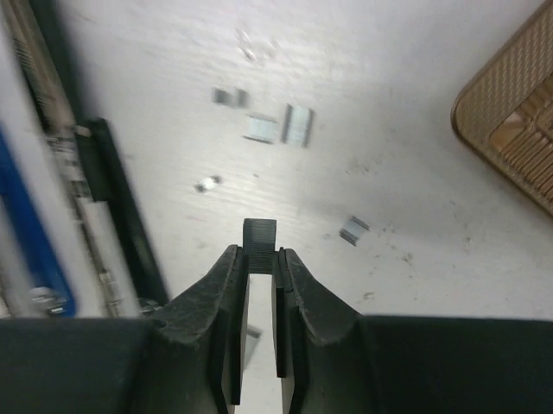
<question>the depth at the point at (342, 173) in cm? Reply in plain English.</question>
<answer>The range from the camera to the point at (342, 173) is 21.5 cm.</answer>
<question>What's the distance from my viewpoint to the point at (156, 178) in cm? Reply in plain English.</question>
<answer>From the lens, the point at (156, 178) is about 23.4 cm away.</answer>
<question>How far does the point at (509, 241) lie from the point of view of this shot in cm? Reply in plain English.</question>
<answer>The distance between the lens and the point at (509, 241) is 21.0 cm.</answer>
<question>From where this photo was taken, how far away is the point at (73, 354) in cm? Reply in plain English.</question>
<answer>Judging by eye, the point at (73, 354) is 3.1 cm from the camera.</answer>
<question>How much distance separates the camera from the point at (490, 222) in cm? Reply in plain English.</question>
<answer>The distance from the camera to the point at (490, 222) is 20.9 cm.</answer>
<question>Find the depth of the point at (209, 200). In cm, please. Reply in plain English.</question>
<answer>The point at (209, 200) lies at roughly 23.3 cm from the camera.</answer>
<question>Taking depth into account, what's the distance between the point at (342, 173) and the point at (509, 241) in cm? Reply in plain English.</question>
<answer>Measured point to point, the point at (342, 173) and the point at (509, 241) are 10.0 cm apart.</answer>
